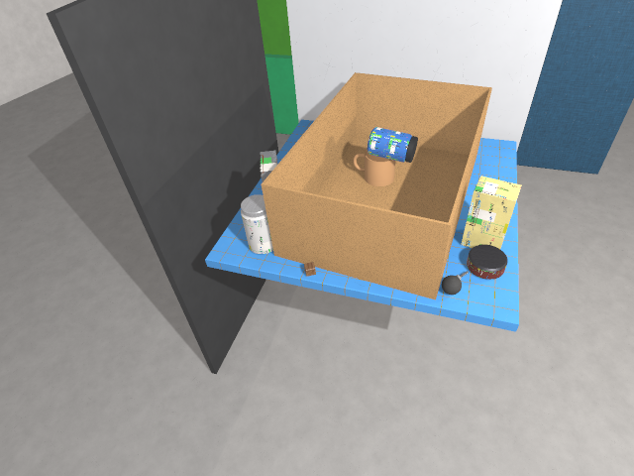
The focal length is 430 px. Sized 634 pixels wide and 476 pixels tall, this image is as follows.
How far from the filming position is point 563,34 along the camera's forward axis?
1843 mm

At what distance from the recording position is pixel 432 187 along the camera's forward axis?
122.0cm

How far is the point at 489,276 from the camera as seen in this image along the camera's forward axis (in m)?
0.96

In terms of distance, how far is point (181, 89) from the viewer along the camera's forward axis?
1061 mm

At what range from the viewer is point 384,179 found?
4.018ft

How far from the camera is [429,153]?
1349 millimetres

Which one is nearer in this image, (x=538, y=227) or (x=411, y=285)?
(x=411, y=285)

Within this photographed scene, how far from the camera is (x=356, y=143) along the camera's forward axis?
141.8 cm

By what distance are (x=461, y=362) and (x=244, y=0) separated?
1371mm

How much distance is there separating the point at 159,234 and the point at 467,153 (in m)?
0.93

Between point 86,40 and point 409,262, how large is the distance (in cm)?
74.5

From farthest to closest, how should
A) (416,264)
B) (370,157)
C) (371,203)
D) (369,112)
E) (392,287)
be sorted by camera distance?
(369,112) → (370,157) → (371,203) → (392,287) → (416,264)

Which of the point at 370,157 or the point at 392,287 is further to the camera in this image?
the point at 370,157

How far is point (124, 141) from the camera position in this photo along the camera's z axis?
90.5cm

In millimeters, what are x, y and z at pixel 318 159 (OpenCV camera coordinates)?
(4, -217, 1175)

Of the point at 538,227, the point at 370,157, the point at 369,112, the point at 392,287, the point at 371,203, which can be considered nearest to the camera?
the point at 392,287

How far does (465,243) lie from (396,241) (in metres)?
0.27

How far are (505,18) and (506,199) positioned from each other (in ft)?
1.89

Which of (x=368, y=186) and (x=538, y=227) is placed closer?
(x=368, y=186)

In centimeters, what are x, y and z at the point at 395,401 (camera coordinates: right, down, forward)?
(26.1, 53.9, 141.1)

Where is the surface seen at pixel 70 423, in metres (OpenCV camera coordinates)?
(-0.822, 0.620, 1.425)

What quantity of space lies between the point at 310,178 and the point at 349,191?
13.8 cm

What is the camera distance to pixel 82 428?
1410 millimetres
